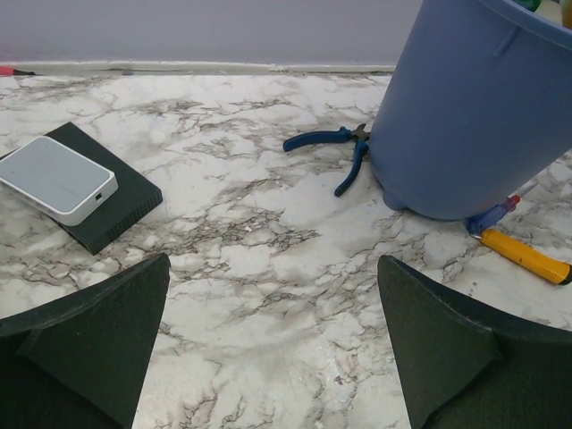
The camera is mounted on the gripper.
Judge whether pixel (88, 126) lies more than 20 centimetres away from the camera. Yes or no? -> yes
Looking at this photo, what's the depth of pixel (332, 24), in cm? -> 61.3
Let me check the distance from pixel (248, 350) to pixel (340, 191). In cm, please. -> 24.2
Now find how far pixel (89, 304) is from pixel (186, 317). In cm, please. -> 28.2
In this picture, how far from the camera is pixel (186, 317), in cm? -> 35.7
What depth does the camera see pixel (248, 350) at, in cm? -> 35.0
